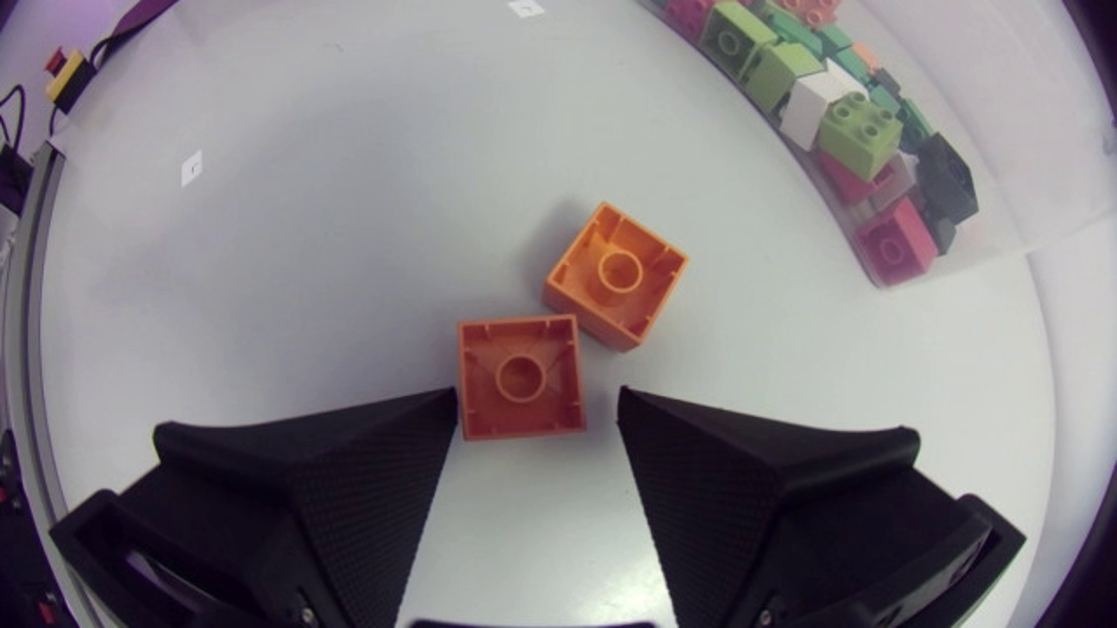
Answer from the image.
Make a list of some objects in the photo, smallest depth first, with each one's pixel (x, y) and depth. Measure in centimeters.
- green toy block: [833, 40]; 9.8 cm
- red toy block: [519, 377]; 10.4 cm
- green toy block: [786, 25]; 11.4 cm
- orange toy block: [616, 276]; 11.9 cm
- white toy block: [810, 96]; 12.7 cm
- red toy block: [850, 189]; 13.2 cm
- green toy block: [779, 67]; 13.3 cm
- green toy block: [733, 37]; 14.5 cm

